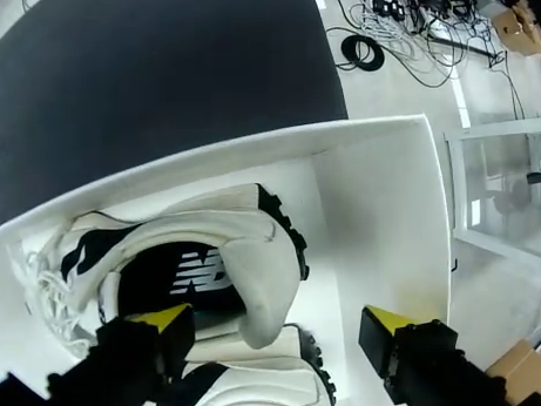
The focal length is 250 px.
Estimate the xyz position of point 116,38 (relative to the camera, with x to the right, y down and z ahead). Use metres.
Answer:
(-0.161, -0.176, 0.178)

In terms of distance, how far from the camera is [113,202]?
0.518 ft

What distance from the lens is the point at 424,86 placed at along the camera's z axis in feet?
3.125

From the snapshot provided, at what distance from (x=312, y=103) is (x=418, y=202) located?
14.7cm

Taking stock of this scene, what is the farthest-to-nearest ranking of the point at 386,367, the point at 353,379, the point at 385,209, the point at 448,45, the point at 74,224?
1. the point at 448,45
2. the point at 353,379
3. the point at 74,224
4. the point at 385,209
5. the point at 386,367

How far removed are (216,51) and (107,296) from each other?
0.677 ft

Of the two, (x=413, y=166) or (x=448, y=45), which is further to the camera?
(x=448, y=45)

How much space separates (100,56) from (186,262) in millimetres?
231

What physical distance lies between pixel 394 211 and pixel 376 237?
29 mm

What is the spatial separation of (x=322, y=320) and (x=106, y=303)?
0.188m

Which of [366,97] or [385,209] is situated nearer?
[385,209]

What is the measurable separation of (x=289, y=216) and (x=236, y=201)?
46mm

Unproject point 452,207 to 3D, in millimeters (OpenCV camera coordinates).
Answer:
(934, 5, 1024)

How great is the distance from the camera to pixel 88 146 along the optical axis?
7.42 inches

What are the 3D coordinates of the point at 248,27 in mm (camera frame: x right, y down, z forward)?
(-22, -164, 187)

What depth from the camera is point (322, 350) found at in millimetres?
218

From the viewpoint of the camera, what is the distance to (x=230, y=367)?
0.165 meters

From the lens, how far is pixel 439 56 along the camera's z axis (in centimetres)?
93.2

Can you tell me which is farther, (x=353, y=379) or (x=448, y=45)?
(x=448, y=45)

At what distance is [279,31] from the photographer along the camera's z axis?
7.44 inches

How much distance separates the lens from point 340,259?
190mm

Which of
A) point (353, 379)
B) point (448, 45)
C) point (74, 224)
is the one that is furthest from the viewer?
point (448, 45)

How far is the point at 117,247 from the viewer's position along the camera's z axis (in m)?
0.111
